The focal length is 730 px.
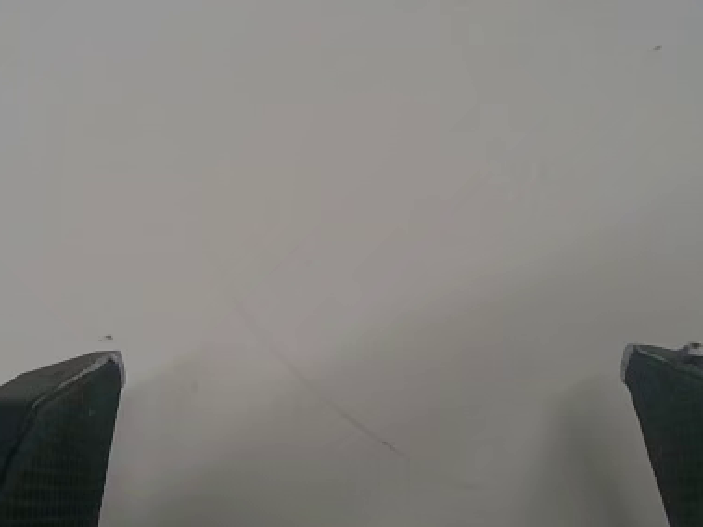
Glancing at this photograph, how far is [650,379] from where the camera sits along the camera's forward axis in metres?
0.096

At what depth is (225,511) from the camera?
103mm

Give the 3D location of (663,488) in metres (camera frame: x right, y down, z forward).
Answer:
(0.039, 0.028, 0.091)

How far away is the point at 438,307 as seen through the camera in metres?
0.121

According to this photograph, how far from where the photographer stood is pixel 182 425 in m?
0.110

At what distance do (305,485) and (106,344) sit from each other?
0.131 feet

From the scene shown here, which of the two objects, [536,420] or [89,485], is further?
[536,420]

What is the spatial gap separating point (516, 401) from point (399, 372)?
0.018 metres

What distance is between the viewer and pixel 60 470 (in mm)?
74

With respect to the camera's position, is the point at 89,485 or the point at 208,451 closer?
the point at 89,485

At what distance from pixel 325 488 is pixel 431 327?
31mm

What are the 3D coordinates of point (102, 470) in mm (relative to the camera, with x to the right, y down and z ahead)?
(-31, 26, 88)

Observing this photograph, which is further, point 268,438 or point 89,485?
point 268,438

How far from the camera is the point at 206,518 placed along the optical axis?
10.2 centimetres

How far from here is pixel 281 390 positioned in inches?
4.47

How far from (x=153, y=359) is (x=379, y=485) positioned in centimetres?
4.1

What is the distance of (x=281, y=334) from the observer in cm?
11.8

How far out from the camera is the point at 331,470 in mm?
107

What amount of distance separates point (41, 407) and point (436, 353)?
2.47 inches

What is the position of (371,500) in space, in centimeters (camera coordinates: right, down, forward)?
(0.3, 3.5, 10.5)
